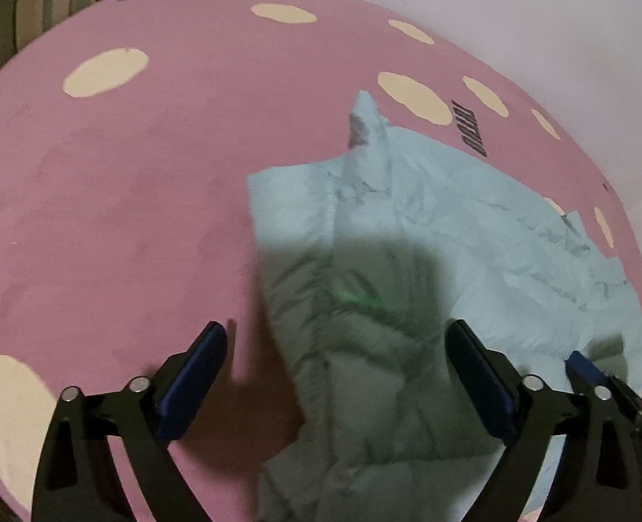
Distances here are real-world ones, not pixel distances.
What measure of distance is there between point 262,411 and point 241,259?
0.08 meters

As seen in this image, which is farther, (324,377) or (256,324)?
(256,324)

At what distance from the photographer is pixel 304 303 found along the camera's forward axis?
0.12 metres

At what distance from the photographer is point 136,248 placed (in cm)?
13.6

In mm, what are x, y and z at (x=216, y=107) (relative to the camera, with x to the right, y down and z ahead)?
(-86, -123, 198)

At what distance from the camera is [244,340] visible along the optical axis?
0.441 feet

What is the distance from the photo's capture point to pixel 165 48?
21.9 cm

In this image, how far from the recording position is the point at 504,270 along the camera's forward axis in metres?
0.17

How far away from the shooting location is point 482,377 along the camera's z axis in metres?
0.08

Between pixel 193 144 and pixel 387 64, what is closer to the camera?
pixel 193 144

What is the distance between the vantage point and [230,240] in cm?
15.6

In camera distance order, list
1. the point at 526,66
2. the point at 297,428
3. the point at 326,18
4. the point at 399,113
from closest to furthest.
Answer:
the point at 297,428
the point at 399,113
the point at 326,18
the point at 526,66

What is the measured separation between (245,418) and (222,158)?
0.16 m

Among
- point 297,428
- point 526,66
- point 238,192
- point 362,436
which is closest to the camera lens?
point 362,436

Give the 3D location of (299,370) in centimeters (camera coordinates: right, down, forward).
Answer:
(-0.9, 4.7, 11.5)

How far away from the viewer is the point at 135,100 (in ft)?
0.58

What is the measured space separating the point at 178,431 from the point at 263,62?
31.4 centimetres

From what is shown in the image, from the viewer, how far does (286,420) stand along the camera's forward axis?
4.85 inches

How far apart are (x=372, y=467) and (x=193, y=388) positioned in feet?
0.25

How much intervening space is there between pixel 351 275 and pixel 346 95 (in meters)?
0.22

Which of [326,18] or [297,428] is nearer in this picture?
[297,428]

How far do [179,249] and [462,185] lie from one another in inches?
7.78

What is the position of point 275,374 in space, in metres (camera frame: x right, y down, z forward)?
(-0.023, 0.056, 0.132)
